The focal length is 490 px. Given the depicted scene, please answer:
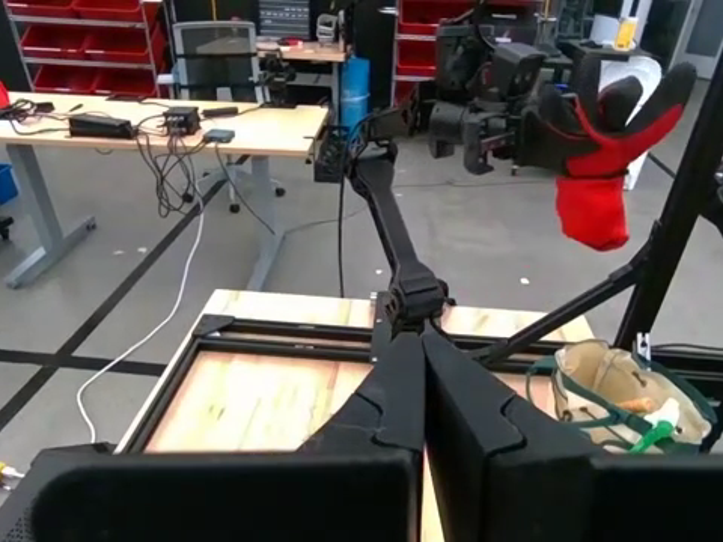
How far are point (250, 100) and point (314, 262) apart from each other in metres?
1.09

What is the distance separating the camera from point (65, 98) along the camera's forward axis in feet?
8.36

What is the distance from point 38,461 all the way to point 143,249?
220.8 centimetres

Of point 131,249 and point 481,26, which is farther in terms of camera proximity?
point 131,249

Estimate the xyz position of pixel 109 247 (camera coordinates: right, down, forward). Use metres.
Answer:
(-1.477, -0.137, 2.897)

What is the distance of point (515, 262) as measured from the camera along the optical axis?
112.09 inches

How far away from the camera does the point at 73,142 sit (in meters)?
2.04

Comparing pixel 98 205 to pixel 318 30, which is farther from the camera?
pixel 318 30

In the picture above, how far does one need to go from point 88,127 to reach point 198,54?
1.12 metres

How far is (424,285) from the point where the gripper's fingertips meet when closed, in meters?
0.69

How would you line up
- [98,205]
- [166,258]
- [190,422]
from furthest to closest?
[98,205] → [166,258] → [190,422]

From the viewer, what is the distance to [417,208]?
135.62 inches

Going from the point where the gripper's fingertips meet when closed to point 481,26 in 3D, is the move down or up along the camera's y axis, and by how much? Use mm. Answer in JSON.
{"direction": "up", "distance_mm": 295}

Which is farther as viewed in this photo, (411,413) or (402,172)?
(402,172)

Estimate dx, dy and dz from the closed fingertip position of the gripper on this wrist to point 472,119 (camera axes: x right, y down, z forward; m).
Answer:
(0.093, -0.165, 0.355)

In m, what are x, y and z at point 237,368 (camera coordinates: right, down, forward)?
(-0.210, 0.165, 0.834)

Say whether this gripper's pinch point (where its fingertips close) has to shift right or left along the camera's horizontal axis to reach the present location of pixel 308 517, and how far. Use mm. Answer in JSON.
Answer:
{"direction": "left", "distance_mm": 18}

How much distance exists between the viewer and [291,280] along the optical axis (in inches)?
102.75

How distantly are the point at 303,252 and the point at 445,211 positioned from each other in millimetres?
1111

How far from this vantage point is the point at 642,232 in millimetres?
3143

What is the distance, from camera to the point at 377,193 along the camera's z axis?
2.767 ft

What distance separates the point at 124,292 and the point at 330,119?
54.27 inches

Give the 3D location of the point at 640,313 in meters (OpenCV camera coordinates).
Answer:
(0.433, 0.066, 0.736)

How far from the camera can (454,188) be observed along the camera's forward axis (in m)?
3.76

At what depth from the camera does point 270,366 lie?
0.84 meters

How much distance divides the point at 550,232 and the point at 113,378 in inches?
103.58

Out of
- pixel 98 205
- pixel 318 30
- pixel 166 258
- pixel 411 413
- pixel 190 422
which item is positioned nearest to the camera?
pixel 411 413
